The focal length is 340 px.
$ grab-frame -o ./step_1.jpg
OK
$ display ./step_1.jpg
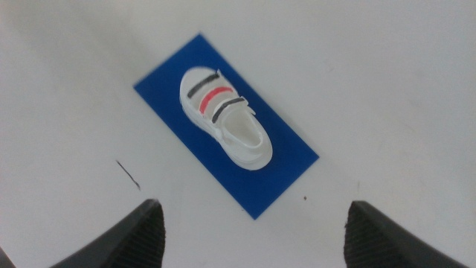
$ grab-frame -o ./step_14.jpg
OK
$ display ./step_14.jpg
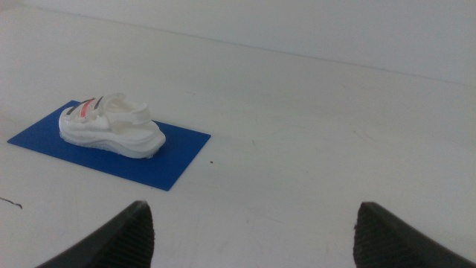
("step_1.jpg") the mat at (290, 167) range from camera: 370 mm
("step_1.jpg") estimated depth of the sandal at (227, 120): 332 mm
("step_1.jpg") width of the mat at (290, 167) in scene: 99 mm
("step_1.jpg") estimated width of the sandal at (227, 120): 52 mm
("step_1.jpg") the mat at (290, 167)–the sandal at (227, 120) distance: 93 mm
